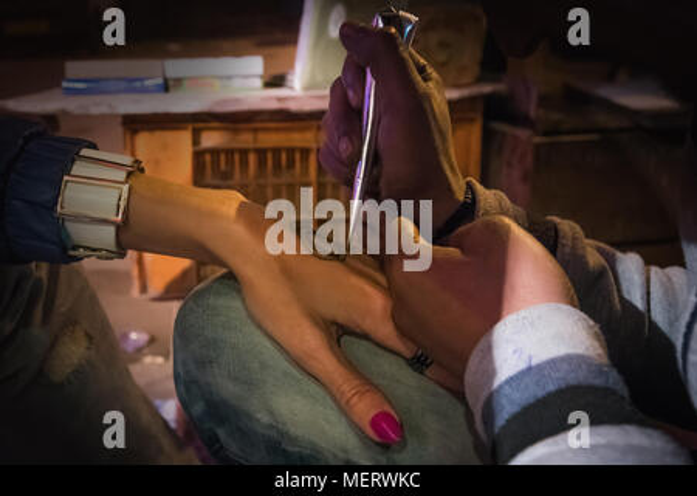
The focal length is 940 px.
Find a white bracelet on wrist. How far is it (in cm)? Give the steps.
Location: (95, 202)
Edges: (87, 256), (104, 152)
Size in the image = √((104 - 87)² + (256 - 152)²) = 105 px
Actual size ≈ 7.0 cm
Depth = focal length × actual size / size in the image = 940 × 7.0 / 105 = 62.7 cm
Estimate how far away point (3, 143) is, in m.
0.614
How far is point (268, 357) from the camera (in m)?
0.631
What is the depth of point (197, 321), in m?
0.637
